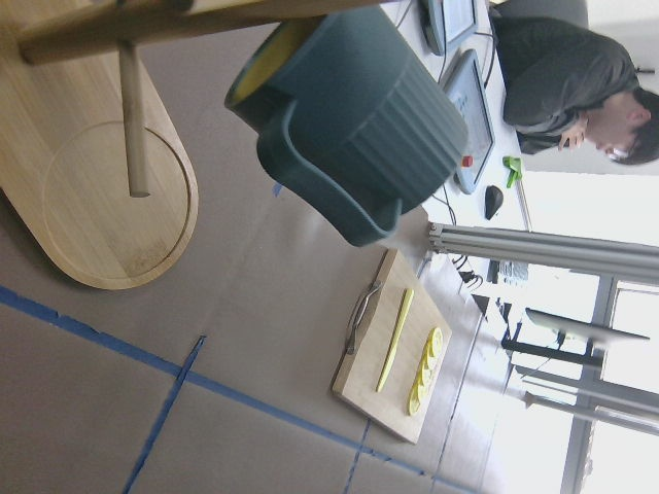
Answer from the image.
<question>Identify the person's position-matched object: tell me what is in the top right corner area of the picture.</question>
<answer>It is a person with dark hair wearing dark clothing.</answer>
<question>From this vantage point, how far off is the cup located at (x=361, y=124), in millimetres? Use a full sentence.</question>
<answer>The z-distance from the camera to the cup located at (x=361, y=124) is 218 mm.</answer>
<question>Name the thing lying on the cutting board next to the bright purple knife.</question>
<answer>The knife is yellow, not purple; yellow slices lie beside it.</answer>
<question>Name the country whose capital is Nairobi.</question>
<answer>Nairobi is the capital of Kenya.</answer>
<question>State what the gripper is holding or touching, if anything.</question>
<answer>No gripper fingers are clearly visible, so I can't tell that it is holding or touching anything.</answer>
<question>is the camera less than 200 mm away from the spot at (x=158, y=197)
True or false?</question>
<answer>false</answer>
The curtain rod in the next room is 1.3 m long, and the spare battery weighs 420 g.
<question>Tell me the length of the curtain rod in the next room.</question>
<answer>1.3 m</answer>
